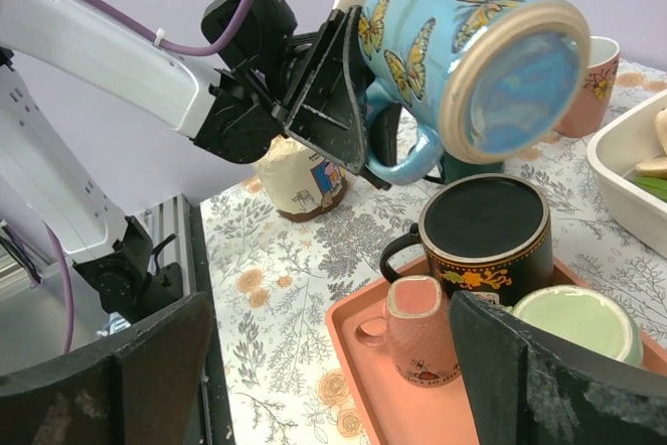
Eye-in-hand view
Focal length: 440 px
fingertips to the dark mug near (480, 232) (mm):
228
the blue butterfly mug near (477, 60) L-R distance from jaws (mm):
right by 65
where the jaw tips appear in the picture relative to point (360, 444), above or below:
above
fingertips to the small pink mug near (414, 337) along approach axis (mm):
83
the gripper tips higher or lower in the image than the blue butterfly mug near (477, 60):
lower
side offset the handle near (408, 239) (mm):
right by 69
